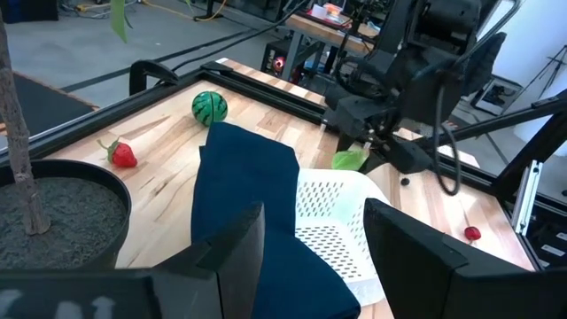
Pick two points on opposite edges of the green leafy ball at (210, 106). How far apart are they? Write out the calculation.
Actual span ≈ 6.0 cm
Endpoints: (193, 113), (225, 101)
Span in pixels = √((225 - 193)² + (113 - 101)²) = 34 px
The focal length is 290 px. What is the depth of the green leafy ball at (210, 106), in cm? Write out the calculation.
Distance = focal length · actual span / span in pixels = 290 · 6.0 / 34 = 51.2 cm
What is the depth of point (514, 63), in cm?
395.1
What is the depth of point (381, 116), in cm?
37.9
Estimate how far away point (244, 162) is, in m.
0.317
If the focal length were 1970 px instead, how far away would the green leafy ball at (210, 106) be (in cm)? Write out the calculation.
Distance = focal length · actual span / span in pixels = 1970 · 6.0 / 34 = 347.6 cm
